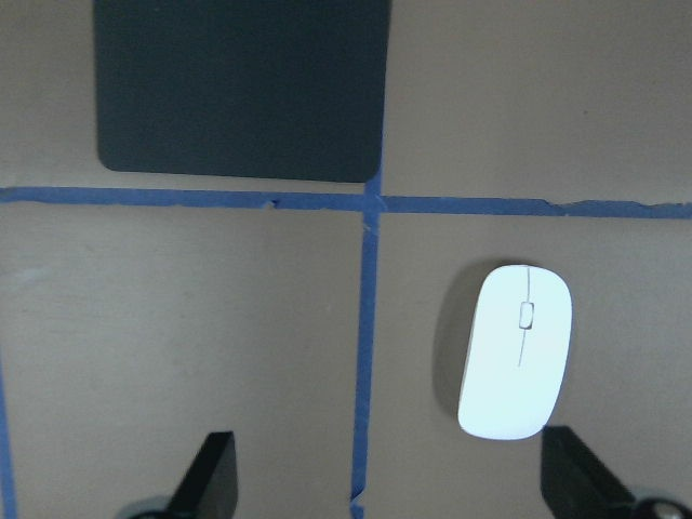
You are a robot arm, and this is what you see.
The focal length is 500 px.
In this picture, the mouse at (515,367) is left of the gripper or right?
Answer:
Right.
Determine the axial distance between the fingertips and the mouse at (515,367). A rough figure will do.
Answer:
13 cm.
